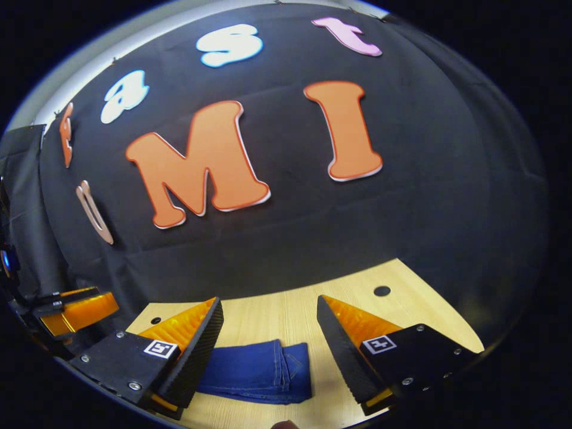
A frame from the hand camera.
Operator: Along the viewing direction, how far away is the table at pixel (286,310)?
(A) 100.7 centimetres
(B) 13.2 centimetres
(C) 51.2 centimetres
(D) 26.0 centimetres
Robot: C
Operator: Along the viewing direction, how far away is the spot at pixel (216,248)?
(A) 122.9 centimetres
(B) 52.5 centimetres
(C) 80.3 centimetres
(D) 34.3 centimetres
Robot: B
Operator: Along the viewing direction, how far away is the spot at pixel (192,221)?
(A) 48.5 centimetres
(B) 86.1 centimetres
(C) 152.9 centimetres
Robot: A
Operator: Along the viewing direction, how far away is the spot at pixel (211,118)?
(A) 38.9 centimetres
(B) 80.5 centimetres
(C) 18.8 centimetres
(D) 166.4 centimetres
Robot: A
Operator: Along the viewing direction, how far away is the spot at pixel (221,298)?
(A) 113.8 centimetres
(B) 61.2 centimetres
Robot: B
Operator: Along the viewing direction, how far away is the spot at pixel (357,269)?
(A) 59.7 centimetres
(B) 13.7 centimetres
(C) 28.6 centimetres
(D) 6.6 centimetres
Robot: A
